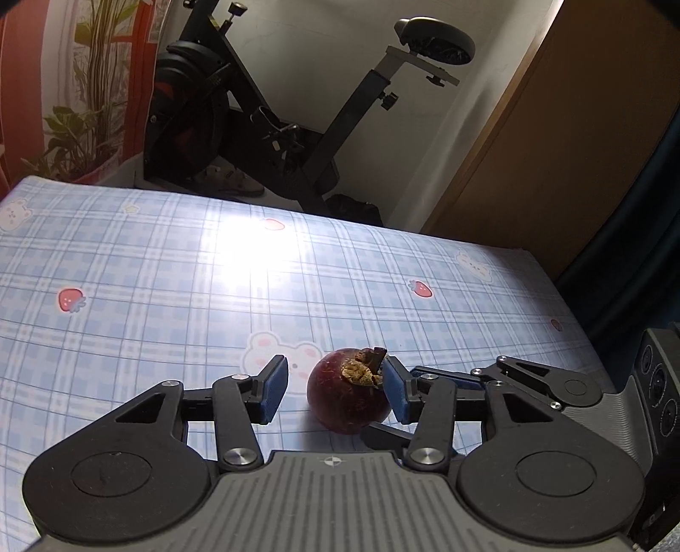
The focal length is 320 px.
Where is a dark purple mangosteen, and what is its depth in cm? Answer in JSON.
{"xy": [347, 395], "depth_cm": 17.4}
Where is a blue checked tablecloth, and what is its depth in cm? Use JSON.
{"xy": [170, 272], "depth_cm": 23.9}
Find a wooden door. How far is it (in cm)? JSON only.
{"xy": [553, 149], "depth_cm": 40.8}
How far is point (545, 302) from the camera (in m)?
0.429
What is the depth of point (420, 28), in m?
0.487
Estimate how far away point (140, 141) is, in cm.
75.6
